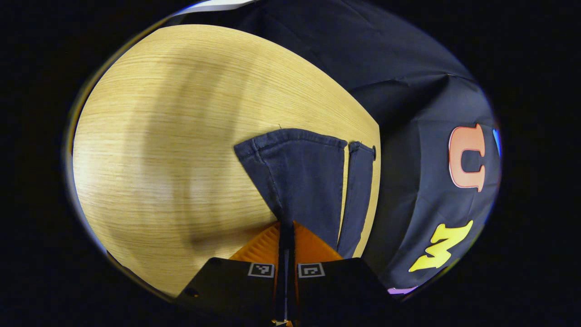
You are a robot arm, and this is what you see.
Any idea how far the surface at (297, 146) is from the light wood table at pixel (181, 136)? 11.6 centimetres
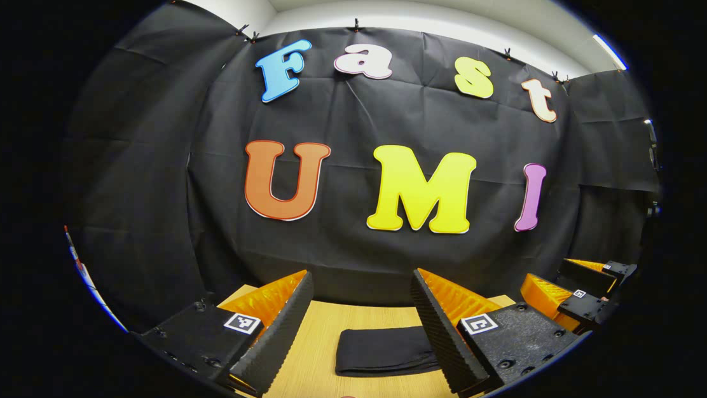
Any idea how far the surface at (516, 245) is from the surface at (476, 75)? 82.0 centimetres
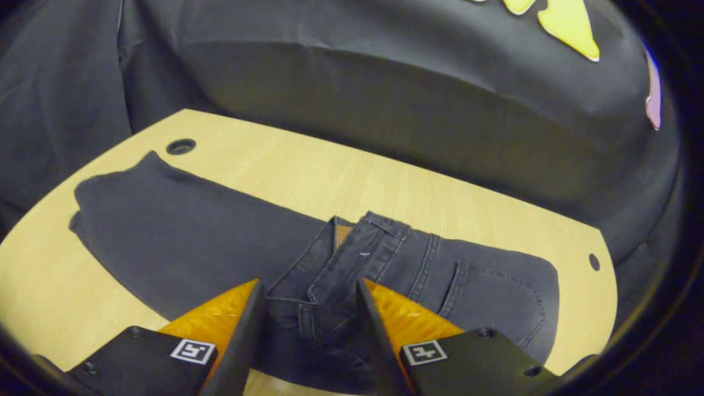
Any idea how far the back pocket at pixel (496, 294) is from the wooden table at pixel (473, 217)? 18.2 centimetres
